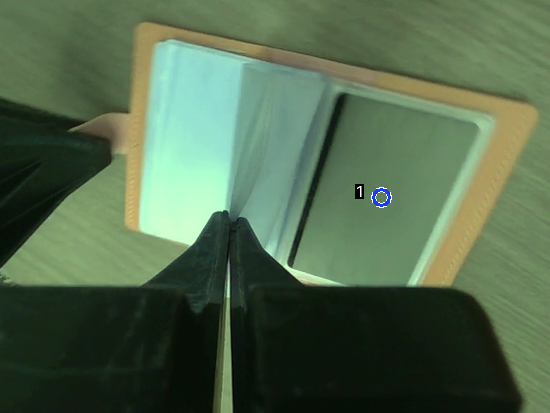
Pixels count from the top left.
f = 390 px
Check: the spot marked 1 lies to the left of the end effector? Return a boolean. false
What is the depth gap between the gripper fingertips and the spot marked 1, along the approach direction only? approximately 0.7 inches
